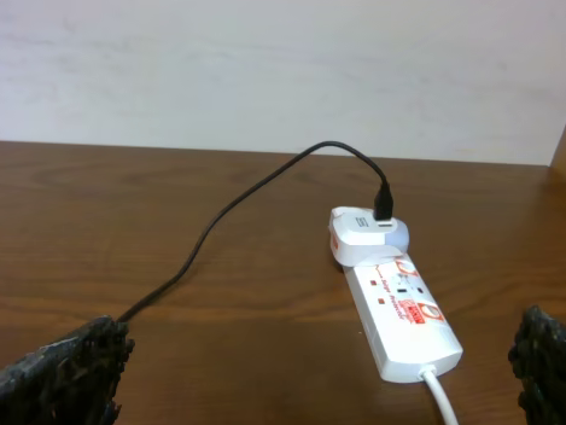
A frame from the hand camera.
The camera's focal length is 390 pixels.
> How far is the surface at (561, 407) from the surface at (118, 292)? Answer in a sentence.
They're about 34.1 cm apart.
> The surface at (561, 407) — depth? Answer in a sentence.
The surface at (561, 407) sits about 7.5 cm away.
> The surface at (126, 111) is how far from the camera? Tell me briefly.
Depth: 58.5 cm.
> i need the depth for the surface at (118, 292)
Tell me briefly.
Depth: 35.0 cm.
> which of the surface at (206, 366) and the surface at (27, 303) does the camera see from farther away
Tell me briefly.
Farther: the surface at (27, 303)
